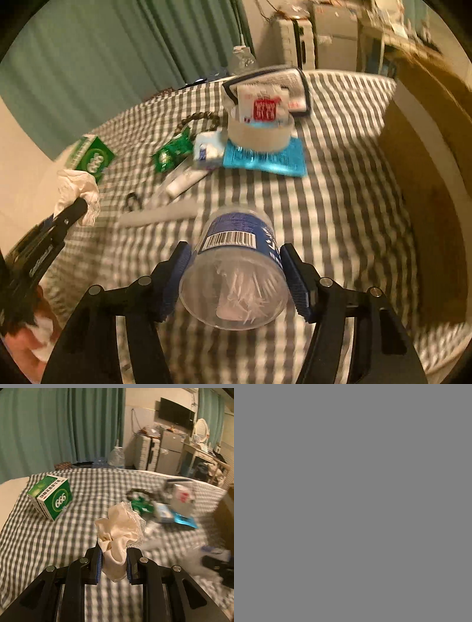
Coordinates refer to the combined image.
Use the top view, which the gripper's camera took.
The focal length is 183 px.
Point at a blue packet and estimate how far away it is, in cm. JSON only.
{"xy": [265, 161], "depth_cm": 21.0}
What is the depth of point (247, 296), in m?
0.082
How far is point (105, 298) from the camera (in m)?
0.058
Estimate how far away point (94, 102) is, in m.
0.704
